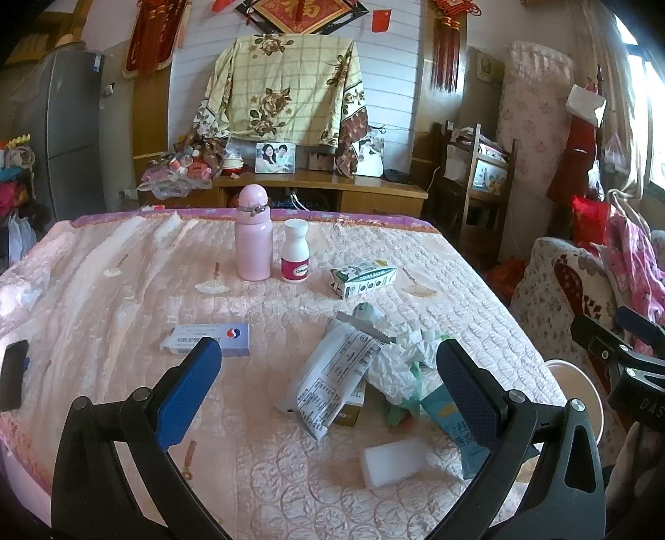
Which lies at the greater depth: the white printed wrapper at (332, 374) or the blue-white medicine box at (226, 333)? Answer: the blue-white medicine box
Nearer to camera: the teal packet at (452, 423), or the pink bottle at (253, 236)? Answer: the teal packet
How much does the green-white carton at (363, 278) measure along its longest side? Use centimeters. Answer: around 12.5cm
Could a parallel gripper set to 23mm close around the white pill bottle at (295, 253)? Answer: no
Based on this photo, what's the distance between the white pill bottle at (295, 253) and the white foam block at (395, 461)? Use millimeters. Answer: around 341mm
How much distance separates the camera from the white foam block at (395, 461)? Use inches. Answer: around 7.0in
